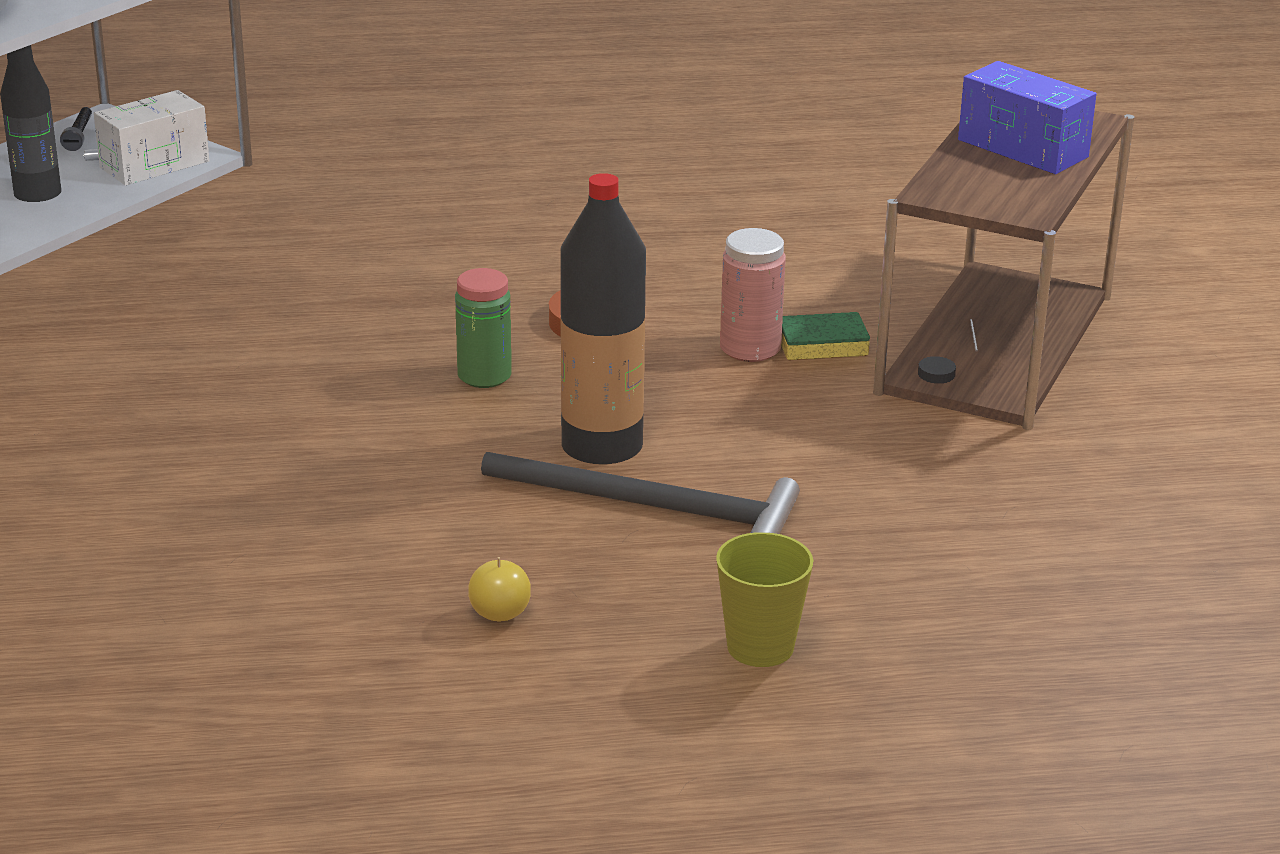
Q1. Quick one: depth of the cup at (x=763, y=595) (meters)? Roughly is fine.
A1. It's about 2.1 m away.

Q2. Pixel (x=1090, y=338) is less than 1 m from camera, true? Answer yes or no.
A2. No.

Q3. Judge whether the jar at (x=752, y=294) lies more than 5 m away from the camera. Answer yes or no.
A3. No.

